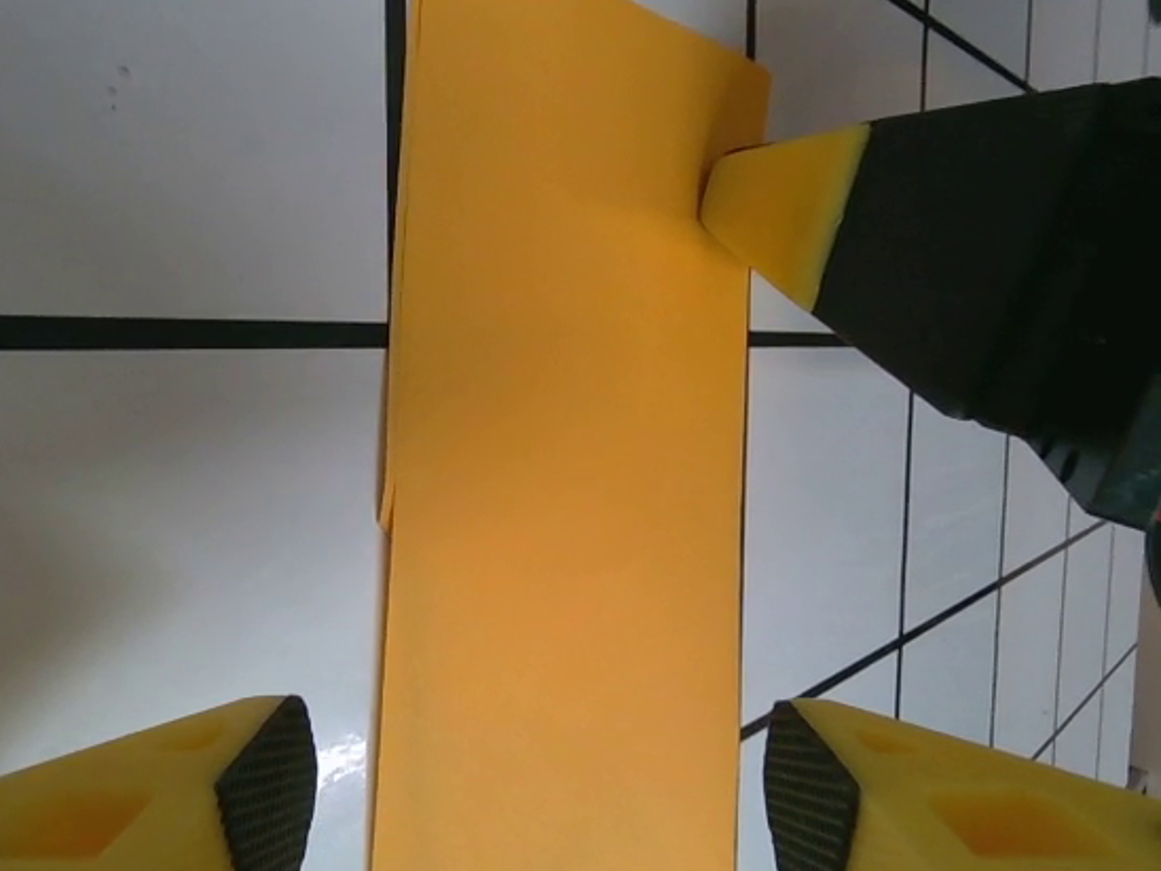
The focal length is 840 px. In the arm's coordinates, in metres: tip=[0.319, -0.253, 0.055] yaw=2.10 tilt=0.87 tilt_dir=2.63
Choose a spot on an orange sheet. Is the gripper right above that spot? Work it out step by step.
Orange sheet: pixel (557, 785)
Going straight down, the gripper lands at: (320, 644)
Offset right in the image ≈ 0.052 m
Offset up in the image ≈ -0.041 m
Image right, in the arm's axes = (cos(yaw), sin(yaw)) = (cos(2.10), sin(2.10)) = (-0.505, 0.863)
Image up, in the arm's axes = (-sin(yaw), cos(yaw)) = (-0.863, -0.505)
Move = offset right × image right + offset up × image up = 0.052 × (-0.505, 0.863) + (-0.041) × (-0.863, -0.505) = (0.009, 0.066) m
New position = tip + move = (0.319, -0.253) + (0.009, 0.066) = (0.328, -0.187) m
Distance to move = √(0.009² + 0.066²) = 0.067 m
Lined up (within 0.02 m)? 0.067 ≥ 0.02, so no
